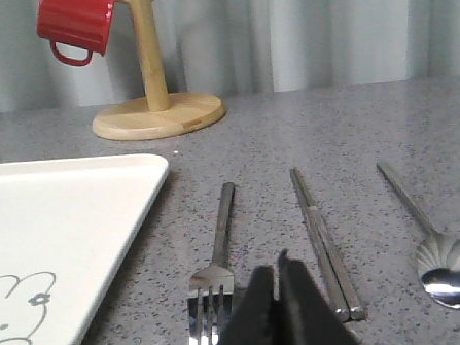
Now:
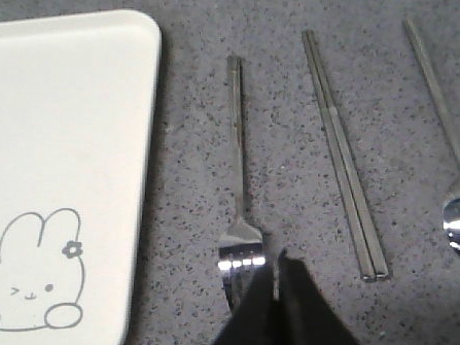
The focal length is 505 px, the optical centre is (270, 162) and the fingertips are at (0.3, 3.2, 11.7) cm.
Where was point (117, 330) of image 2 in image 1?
out of view
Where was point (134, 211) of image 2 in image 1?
[109, 270]
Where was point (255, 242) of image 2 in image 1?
[229, 278]
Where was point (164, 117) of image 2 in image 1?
[157, 218]
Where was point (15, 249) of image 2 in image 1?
out of view
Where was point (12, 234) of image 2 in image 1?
out of view
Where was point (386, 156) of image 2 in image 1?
[362, 237]
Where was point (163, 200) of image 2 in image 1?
[141, 268]
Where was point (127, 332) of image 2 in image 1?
out of view
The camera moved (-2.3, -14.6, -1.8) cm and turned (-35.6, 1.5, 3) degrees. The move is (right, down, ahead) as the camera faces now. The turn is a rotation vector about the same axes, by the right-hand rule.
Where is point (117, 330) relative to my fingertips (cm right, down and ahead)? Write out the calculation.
Same point in image 1: out of view, so can't triangulate
Estimated depth: about 25.3 cm
Right of the camera = (x - centre x) * depth / focal length = (117 - 270) * 25.3 / 505 = -7.7 cm
Down from the camera = (y - centre y) * depth / focal length = (330 - 162) * 25.3 / 505 = 8.4 cm
From the fingertips = (right, down, depth) - fingertips = (-7.7, 8.4, 25.3) - (0.3, 3.2, 11.7) = (-8.0, 5.2, 13.6) cm
Would closing now pinch that exact spot? no
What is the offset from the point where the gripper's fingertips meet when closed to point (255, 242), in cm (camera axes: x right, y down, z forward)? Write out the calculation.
Same point in image 1: (229, 278)
Lens distortion: small
Corrected for the turn = (229, 278) rotated by (35.6, -1.5, -3) degrees = (210, -46)
Disparity in y = -46 - 242 = -288 px
Pixels from centre = -46 - 162 = -208 px
Depth = (focal length * move down - pixels from centre * move ahead) / disparity = (505 * (-14.6) - (-208) * (-1.8)) / (-288) = (-7373 - 374.4) / (-288) = -7747.4 / (-288) = 26.9 cm
Right of the camera = (x - centre x) * depth / focal length = (255 - 270) * 26.9 / 505 = -0.8 cm
Down from the camera = (y - centre y) * depth / focal length = (242 - 162) * 26.9 / 505 = 4.3 cm
From the fingertips = (right, down, depth) - fingertips = (-0.8, 4.3, 26.9) - (0.3, 3.2, 11.7) = (-1.1, 1.1, 15.2) cm
Would closing now pinch that exact spot? no
